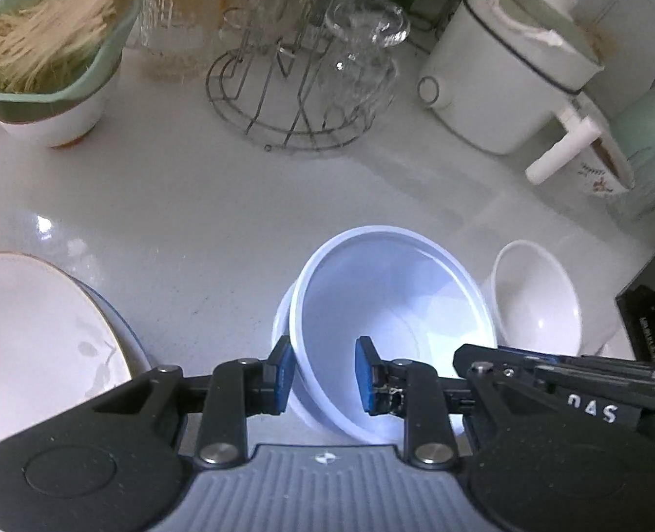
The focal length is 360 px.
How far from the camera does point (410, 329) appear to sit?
8.35 inches

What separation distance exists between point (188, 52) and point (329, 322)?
283 millimetres

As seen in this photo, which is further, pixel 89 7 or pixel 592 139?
pixel 592 139

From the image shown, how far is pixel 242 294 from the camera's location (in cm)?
24.4

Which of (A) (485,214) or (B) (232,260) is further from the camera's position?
(A) (485,214)

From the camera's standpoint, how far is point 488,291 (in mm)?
257

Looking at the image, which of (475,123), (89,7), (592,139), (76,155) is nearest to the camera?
(89,7)

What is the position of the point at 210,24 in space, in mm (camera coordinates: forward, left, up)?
(274, 109, 225)

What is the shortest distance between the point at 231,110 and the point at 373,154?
0.454ft

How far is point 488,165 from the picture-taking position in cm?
38.9

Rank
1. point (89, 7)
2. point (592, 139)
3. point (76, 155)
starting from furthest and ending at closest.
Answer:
point (592, 139), point (76, 155), point (89, 7)

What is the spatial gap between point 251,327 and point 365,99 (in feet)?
0.61

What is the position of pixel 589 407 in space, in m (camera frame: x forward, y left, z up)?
(0.090, -0.086, -0.046)

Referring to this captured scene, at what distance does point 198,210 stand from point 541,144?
0.49 m

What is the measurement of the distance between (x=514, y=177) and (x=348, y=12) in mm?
294

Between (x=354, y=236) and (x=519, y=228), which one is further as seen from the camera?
(x=519, y=228)

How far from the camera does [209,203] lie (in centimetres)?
26.2

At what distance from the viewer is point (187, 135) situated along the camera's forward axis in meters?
0.28

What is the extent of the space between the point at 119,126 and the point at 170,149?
0.189 feet

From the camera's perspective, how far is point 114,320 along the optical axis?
0.17 metres

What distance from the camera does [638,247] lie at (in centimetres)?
48.1

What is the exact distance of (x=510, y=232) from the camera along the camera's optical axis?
1.168 feet

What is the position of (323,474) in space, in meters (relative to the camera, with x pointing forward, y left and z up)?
(0.055, 0.001, -0.036)
